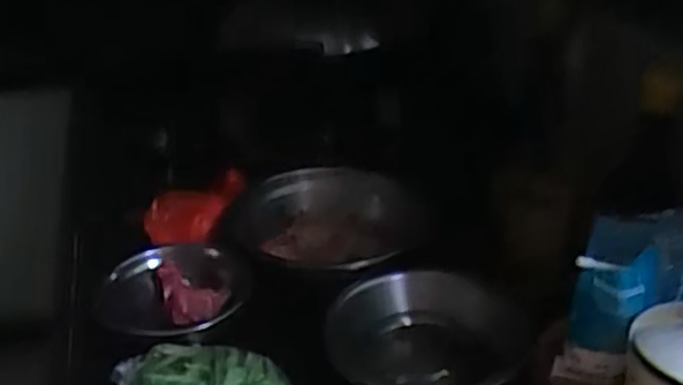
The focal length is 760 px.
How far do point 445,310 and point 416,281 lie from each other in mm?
40

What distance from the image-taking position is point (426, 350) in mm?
697

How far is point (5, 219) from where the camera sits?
5.388 feet

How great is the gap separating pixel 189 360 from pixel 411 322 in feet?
0.744

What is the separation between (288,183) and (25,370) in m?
1.217

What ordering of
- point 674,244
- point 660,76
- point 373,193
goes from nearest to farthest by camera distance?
1. point 674,244
2. point 660,76
3. point 373,193

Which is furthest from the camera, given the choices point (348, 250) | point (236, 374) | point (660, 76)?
point (348, 250)

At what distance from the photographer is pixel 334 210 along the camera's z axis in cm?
88.7

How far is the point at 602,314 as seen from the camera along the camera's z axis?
0.523 meters

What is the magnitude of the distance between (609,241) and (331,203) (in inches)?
16.64

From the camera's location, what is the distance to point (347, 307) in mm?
718

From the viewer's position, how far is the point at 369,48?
0.976 metres

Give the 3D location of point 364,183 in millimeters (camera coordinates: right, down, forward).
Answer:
(27, -9, 893)

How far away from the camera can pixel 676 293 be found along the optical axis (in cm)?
52.0

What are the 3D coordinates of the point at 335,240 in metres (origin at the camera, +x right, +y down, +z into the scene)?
(-0.007, 0.053, 0.837)

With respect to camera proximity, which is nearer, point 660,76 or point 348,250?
point 660,76

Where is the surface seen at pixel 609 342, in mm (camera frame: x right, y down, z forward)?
(188, 106, 529)

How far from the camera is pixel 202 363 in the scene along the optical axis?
0.595m

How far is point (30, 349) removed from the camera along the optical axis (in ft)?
5.806

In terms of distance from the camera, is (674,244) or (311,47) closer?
(674,244)

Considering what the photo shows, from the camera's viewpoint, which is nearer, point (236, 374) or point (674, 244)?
point (674, 244)

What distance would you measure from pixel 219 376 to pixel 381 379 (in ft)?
0.459

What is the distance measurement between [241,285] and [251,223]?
135mm
